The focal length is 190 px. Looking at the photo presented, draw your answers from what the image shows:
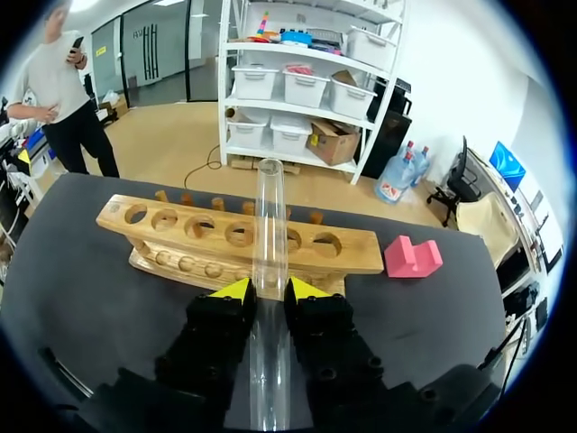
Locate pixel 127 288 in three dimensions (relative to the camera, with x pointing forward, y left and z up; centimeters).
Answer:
(15.2, 16.7, -8.8)

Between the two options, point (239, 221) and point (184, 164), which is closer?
point (239, 221)

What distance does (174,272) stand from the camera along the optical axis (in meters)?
0.167

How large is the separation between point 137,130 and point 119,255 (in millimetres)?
2784

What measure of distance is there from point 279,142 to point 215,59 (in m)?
2.270

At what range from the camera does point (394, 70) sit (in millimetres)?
811

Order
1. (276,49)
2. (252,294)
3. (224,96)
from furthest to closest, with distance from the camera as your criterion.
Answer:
(224,96) → (276,49) → (252,294)

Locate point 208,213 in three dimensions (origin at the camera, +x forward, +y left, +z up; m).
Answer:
(0.135, 0.050, -0.002)

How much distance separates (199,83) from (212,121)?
1142 mm

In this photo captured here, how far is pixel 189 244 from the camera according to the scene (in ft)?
0.380

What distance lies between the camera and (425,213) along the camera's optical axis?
1467mm

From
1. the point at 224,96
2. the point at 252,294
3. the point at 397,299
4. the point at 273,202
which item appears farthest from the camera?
the point at 224,96

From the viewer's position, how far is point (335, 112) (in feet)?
3.748

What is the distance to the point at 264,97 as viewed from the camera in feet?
3.733

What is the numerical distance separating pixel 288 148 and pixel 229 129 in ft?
1.585

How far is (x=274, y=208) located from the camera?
0.115 m

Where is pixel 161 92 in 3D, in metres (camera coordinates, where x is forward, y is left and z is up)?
(2.565, 2.123, 2.188)

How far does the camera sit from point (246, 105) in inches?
45.09

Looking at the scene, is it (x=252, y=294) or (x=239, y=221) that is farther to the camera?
(x=239, y=221)

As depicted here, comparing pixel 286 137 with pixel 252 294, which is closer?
pixel 252 294

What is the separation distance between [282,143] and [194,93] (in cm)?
248.0

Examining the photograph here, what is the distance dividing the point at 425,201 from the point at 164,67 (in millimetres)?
4385

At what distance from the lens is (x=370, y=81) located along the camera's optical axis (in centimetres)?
125.7
